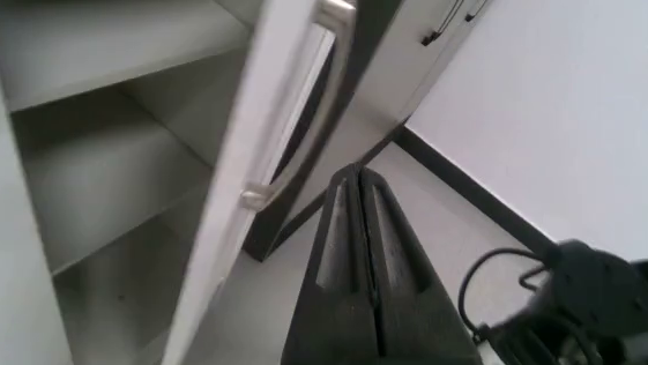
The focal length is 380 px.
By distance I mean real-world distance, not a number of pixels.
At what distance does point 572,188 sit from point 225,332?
104.3 cm

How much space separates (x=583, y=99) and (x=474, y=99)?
27.9 centimetres

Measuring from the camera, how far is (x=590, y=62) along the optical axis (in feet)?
3.083

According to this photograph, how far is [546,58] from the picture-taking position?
3.241ft

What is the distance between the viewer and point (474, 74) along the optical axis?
3.586 ft

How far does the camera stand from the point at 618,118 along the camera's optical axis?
963 millimetres

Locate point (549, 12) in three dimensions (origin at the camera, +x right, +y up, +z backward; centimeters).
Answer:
(56.1, 42.5, -93.8)

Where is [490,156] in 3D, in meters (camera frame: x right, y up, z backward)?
(0.520, 0.081, -1.176)

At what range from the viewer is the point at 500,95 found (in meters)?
1.091

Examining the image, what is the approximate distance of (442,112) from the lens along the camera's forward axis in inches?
46.52

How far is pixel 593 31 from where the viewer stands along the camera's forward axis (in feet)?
2.979

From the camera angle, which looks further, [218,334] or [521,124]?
[521,124]

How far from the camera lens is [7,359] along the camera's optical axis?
25.8cm

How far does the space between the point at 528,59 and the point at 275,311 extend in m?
0.938

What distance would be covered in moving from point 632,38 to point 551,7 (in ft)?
0.637

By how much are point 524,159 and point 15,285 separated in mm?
1213

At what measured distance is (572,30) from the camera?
3.048 ft

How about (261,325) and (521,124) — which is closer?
(261,325)

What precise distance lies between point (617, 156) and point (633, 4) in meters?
0.379

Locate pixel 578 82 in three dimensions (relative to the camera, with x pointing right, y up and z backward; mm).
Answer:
(662, 260, -975)
